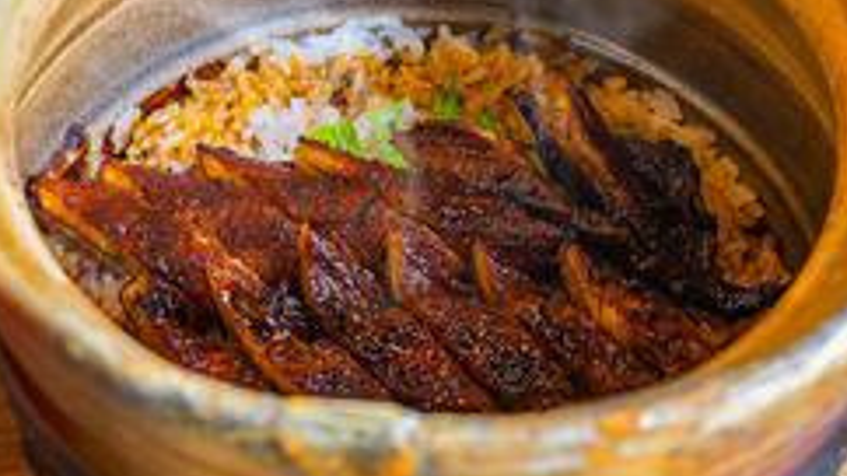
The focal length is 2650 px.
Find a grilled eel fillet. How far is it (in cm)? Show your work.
Pixel: (414, 260)
Endpoints: (43, 225), (771, 288)
Span in the image = √((771 - 43)² + (288 - 225)²) = 731 px
Real span ≈ 18.4 cm
Distance from the camera = focal length × real span / span in the image = 2650 × 18.4 / 731 = 66.7 cm
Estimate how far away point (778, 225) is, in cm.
68.4
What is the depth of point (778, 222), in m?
0.685
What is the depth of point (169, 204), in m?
0.675
